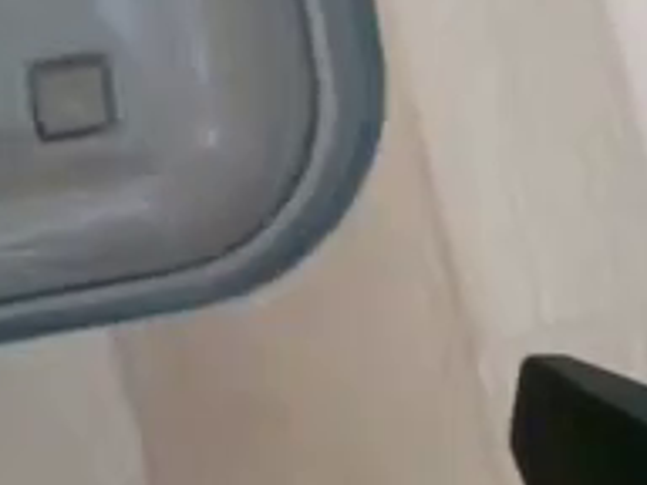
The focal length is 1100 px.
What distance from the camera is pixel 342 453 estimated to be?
0.494 ft

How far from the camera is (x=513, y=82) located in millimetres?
164

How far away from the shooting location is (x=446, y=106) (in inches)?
6.29

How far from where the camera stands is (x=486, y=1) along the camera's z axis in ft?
0.535

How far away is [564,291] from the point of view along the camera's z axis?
0.166 m

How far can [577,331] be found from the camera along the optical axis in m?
0.167

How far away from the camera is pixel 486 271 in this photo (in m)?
0.161

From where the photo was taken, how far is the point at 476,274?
0.160 m

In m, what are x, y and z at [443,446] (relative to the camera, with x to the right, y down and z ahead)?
(0.015, 0.028, 0.157)

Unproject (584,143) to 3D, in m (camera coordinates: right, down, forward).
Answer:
(0.035, -0.014, 0.169)

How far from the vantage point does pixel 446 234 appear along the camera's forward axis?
0.159m
